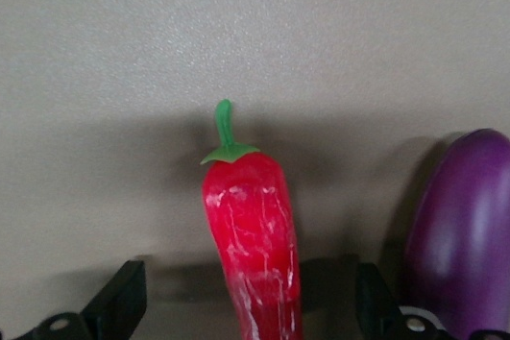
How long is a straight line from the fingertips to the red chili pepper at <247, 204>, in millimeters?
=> 56 mm from the fingertips.
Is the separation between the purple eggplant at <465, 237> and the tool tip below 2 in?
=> nope
